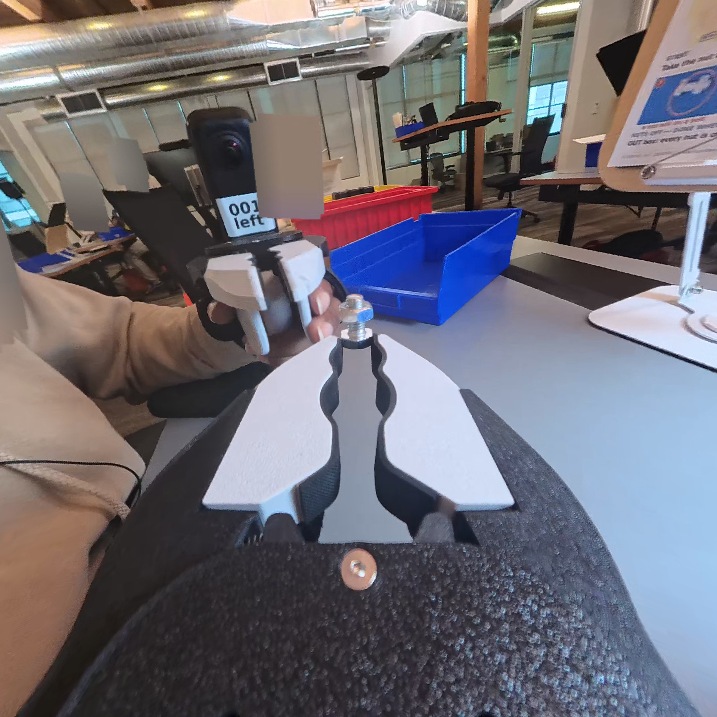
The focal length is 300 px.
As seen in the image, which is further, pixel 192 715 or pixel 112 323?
pixel 112 323

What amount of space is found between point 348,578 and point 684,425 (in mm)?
317

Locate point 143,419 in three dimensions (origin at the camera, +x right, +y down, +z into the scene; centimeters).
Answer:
(-118.3, 33.5, 165.3)

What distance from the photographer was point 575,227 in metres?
3.305

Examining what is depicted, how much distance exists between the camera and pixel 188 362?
1.159ft

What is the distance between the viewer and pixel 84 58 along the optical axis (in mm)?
3854

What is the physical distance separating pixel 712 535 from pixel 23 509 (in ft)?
1.356

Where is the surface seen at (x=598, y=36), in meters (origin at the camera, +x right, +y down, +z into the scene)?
(2.893, -3.889, 3.632)

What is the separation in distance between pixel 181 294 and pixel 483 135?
4.352 m

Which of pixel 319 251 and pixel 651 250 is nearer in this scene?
pixel 319 251

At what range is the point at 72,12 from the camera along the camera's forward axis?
12.062ft

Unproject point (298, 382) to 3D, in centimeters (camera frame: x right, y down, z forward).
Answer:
(-2.0, 0.8, 9.8)

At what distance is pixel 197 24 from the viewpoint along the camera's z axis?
154.23 inches

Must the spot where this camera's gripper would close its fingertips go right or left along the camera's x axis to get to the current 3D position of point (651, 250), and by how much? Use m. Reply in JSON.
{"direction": "right", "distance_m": 1.693}

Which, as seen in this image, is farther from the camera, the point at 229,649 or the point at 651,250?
the point at 651,250

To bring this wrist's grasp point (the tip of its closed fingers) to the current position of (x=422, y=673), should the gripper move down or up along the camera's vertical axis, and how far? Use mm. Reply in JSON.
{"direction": "down", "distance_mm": 49}

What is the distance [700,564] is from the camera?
163mm

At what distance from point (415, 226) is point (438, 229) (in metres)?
0.050

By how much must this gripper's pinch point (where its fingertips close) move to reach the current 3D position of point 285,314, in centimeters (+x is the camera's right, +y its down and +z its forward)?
(-5.1, -2.3, 6.9)

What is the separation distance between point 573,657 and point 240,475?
0.064 metres

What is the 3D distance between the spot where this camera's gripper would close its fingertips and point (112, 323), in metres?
0.350

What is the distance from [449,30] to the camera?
4374 millimetres

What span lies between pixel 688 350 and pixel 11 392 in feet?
1.944

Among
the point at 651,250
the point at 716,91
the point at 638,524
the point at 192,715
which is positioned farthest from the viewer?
the point at 651,250

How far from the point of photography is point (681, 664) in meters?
0.135

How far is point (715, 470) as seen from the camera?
0.667ft

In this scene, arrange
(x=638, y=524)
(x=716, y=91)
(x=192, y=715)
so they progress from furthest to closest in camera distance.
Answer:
(x=716, y=91) > (x=638, y=524) > (x=192, y=715)
